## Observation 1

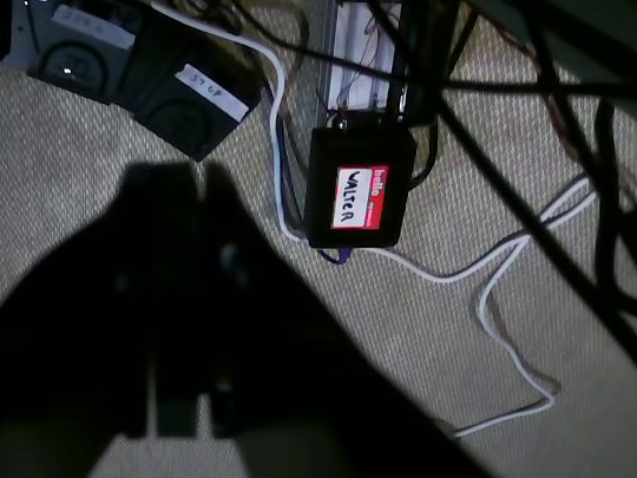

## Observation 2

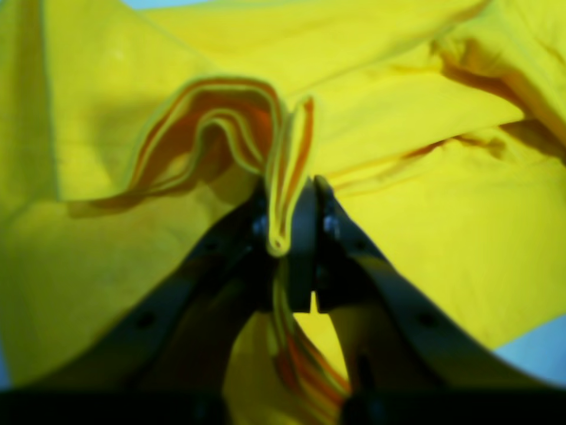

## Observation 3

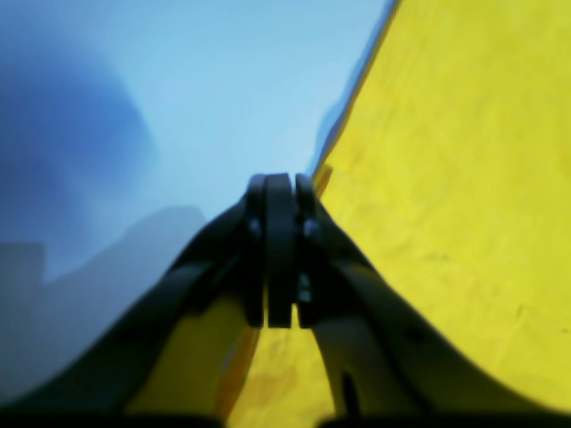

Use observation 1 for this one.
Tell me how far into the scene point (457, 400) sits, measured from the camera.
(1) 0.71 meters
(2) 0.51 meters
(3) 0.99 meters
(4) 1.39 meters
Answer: 3
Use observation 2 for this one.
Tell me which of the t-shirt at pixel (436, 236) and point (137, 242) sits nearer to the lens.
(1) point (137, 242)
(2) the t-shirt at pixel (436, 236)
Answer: 1
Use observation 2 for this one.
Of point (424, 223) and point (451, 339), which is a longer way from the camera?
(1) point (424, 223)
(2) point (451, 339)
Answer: 1
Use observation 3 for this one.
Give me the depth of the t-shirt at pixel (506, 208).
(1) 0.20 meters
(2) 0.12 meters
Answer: 1
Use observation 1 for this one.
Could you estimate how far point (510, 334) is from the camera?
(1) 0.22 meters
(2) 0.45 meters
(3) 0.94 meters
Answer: 3
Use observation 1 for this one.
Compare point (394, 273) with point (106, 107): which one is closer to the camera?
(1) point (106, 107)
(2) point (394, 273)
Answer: 1
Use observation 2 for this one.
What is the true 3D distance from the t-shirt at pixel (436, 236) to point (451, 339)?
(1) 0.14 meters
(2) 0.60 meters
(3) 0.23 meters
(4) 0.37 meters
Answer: 1
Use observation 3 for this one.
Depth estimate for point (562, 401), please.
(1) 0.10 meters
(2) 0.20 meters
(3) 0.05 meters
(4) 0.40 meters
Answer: 2
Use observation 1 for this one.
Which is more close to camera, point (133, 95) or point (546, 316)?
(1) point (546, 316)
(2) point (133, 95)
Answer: 2
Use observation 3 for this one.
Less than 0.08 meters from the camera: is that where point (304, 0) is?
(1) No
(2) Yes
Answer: 1
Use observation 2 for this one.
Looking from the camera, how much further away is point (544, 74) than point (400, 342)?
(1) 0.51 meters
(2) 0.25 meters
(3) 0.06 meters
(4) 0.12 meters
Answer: 4
